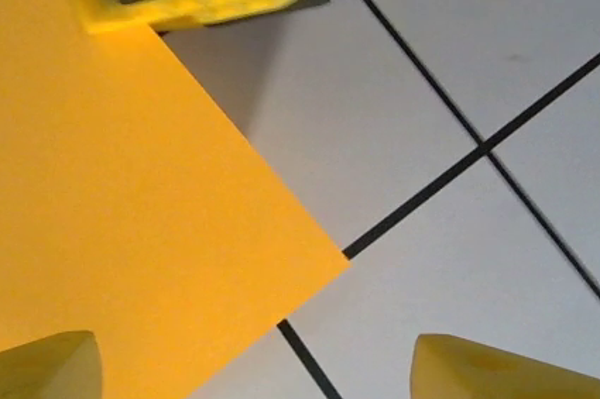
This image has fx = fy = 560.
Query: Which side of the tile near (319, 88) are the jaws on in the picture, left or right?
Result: Left.
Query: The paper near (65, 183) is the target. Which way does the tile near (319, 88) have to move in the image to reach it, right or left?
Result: Left.
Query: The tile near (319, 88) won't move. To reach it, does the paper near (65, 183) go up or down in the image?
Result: Up.
